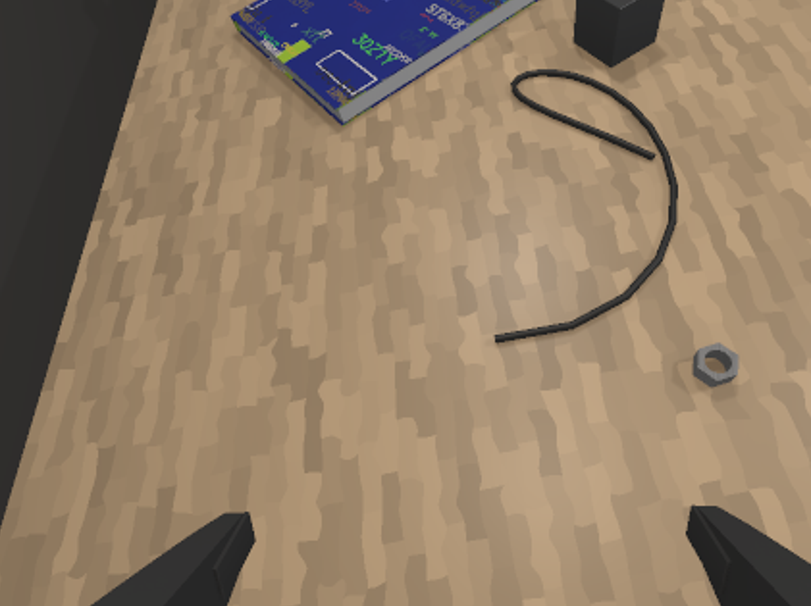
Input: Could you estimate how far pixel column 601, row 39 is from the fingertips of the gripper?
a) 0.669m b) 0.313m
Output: b
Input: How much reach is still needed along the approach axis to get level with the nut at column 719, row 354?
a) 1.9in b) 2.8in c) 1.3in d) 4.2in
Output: d
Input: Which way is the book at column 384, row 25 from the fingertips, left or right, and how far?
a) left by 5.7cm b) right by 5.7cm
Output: a
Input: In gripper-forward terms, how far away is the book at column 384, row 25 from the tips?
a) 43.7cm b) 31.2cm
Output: b
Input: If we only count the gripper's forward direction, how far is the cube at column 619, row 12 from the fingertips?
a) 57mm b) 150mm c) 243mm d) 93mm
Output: c
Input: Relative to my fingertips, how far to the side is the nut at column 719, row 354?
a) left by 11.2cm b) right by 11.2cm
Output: b
